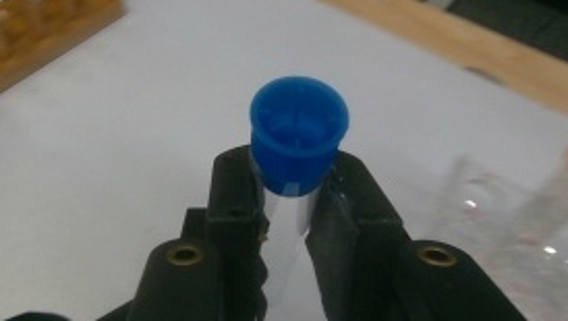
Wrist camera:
Question: Which has the larger depth value, the spot at (531,187) or the spot at (481,297)?
Answer: spot at (531,187)

Question: For the spot at (206,123) and the spot at (293,135), which is farther from the camera?
Answer: spot at (206,123)

Question: Estimate the distance from the camera to the spot at (67,241). Report lengths in inches. No need to be exact. Just the number.
Answer: 9

Question: For the spot at (415,36) and the blue-capped tube near (295,133), which is farther from the camera?
Answer: spot at (415,36)

Question: In the actual world, the spot at (481,297) is how far from the spot at (206,123), in inches? No need to be exact. Just the number.
Answer: 10

